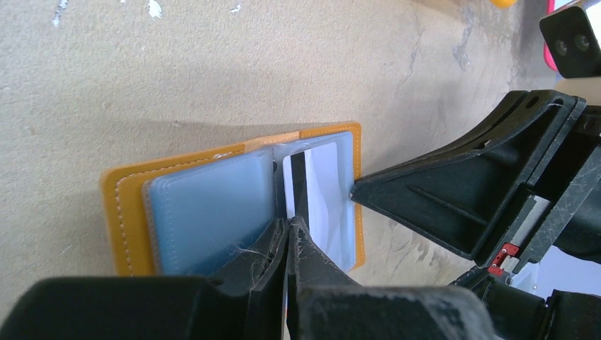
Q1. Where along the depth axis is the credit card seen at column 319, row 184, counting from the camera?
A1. 16.9 cm

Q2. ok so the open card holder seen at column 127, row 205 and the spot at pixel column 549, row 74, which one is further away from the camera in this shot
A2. The spot at pixel column 549, row 74

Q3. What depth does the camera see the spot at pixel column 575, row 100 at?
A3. 15.0 cm

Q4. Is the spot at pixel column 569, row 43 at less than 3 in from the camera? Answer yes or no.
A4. No

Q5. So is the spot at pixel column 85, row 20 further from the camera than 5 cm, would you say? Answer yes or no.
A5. Yes

